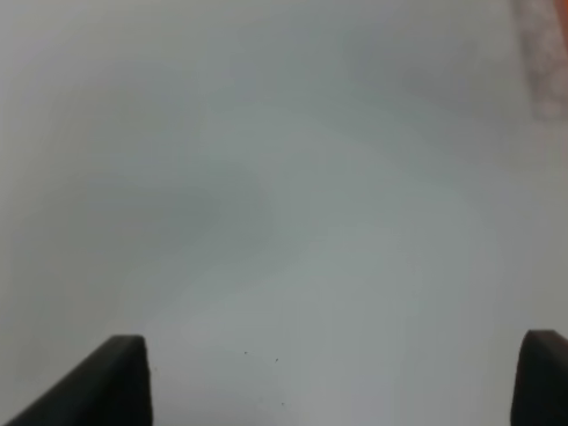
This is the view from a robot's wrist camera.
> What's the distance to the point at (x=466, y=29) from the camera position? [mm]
Roughly 452 millimeters.
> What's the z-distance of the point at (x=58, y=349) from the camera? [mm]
Roughly 370 millimeters.
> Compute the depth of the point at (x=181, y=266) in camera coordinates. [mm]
Roughly 387 millimeters.
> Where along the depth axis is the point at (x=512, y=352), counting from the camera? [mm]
Roughly 363 millimeters.
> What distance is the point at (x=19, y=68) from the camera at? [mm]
Roughly 445 millimeters.
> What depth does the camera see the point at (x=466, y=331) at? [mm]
Roughly 368 millimeters.
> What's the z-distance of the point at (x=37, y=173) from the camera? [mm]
Roughly 414 millimeters.
